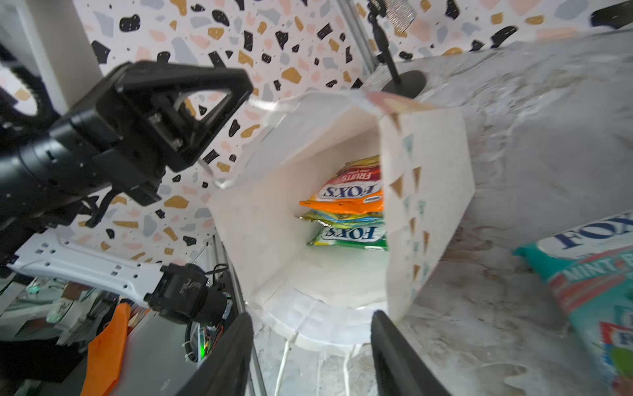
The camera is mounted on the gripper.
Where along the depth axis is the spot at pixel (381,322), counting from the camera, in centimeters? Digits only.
8.4
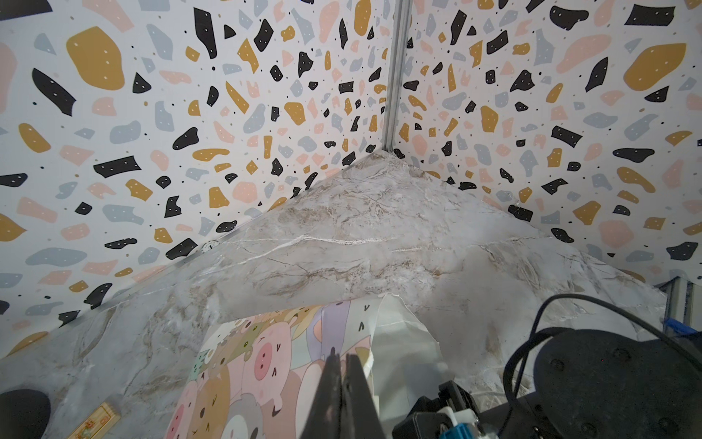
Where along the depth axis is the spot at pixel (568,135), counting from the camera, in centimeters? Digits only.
51.2
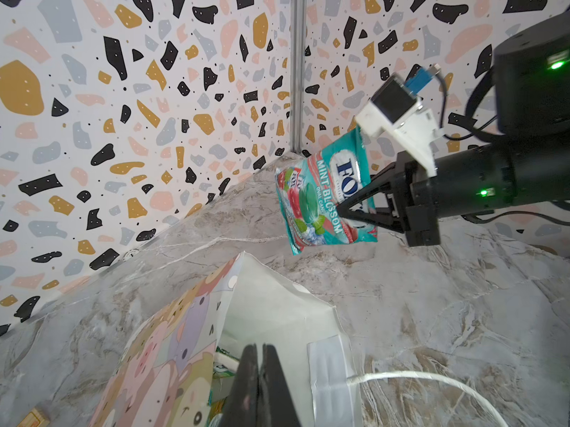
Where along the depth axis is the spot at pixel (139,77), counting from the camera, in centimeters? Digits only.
43.6
